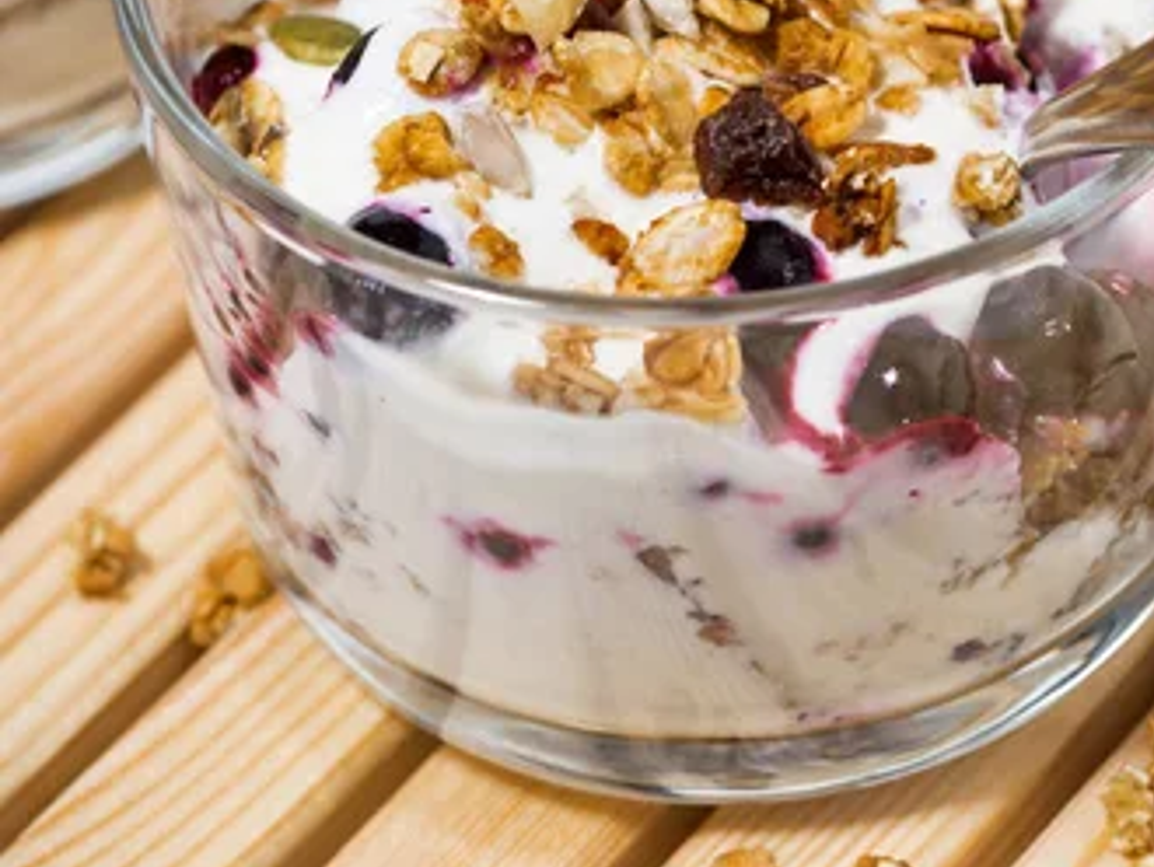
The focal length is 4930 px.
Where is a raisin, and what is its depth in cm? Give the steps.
Pixel: (757, 152)
Edges: (701, 120), (820, 194)
Size in pixels = √((820 - 701)² + (194 - 120)²) = 140 px
Real size ≈ 1.0 cm
Distance = focal length · real size / size in pixels = 4930 · 1.0 / 140 = 35.2 cm
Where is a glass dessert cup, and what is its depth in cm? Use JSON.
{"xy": [757, 501], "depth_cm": 35.0}
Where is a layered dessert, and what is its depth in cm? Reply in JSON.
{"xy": [704, 169], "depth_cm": 36.3}
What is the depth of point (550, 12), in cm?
37.2
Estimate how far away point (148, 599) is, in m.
0.406
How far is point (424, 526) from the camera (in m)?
0.361
